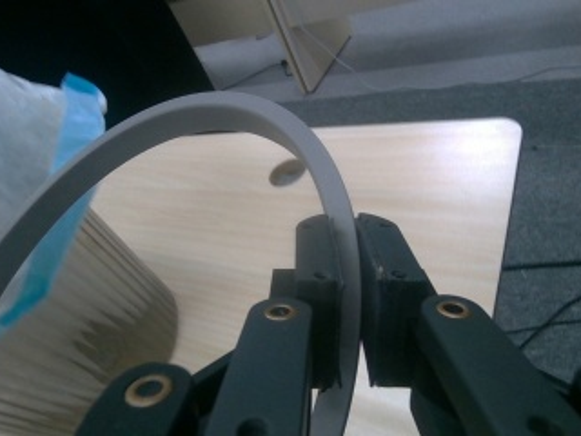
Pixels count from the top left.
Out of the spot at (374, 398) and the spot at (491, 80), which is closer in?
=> spot at (374, 398)
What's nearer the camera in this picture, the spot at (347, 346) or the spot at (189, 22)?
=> spot at (347, 346)
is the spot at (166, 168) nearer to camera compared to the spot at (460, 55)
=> Yes
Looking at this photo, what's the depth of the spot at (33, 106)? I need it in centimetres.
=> 27.5
